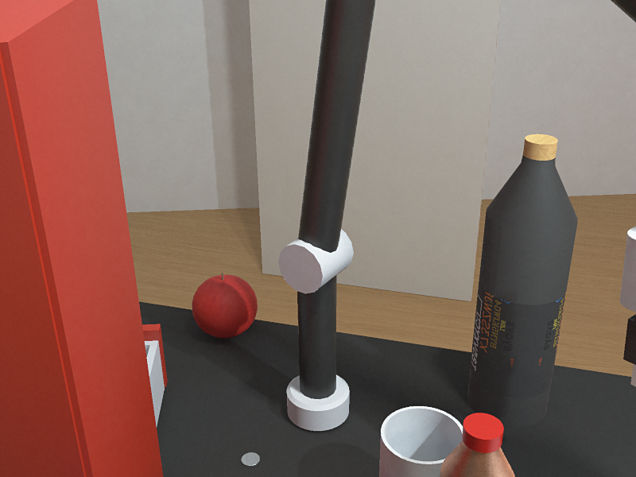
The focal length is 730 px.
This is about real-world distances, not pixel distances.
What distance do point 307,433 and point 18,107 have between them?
0.522 metres

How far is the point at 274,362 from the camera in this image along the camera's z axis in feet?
2.953

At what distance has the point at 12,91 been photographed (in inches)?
14.06

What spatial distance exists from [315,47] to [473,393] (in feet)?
5.491

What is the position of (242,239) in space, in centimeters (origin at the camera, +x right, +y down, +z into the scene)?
(-30.5, 0.5, 297.2)

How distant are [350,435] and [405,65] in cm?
164.1

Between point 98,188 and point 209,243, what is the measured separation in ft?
8.034

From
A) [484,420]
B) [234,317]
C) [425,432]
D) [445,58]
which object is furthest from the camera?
[445,58]

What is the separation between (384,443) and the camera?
62.1 cm

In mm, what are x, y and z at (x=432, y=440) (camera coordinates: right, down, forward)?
(106, 186, 674)

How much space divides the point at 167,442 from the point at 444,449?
295 millimetres

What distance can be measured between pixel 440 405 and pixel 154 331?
1.084 ft

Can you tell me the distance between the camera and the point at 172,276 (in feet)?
8.877

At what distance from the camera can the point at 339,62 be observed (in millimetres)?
605

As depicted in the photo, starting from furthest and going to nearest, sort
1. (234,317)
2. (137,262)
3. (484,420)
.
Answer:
1. (137,262)
2. (234,317)
3. (484,420)

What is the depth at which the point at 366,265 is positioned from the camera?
2571 millimetres

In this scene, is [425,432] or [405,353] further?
[405,353]

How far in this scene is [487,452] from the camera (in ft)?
1.790

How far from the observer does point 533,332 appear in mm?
735

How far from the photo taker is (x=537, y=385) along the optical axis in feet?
2.525

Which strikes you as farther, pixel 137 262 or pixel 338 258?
pixel 137 262

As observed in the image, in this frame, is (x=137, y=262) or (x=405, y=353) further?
(x=137, y=262)

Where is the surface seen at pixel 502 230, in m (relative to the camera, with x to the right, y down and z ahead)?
(0.177, -0.008, 0.703)
